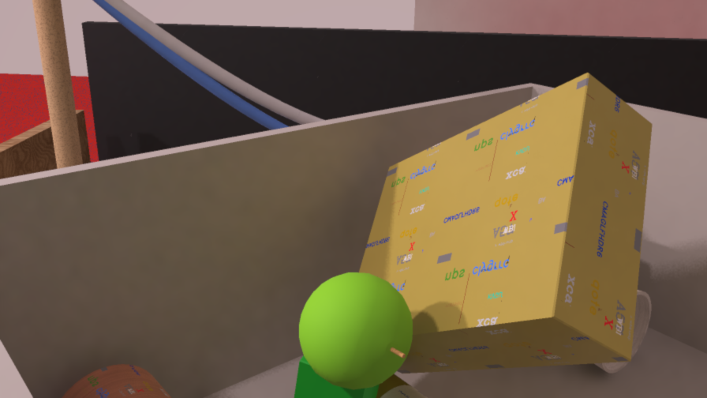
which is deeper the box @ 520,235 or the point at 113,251 point at 113,251
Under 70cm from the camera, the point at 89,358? Yes
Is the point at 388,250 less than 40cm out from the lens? No
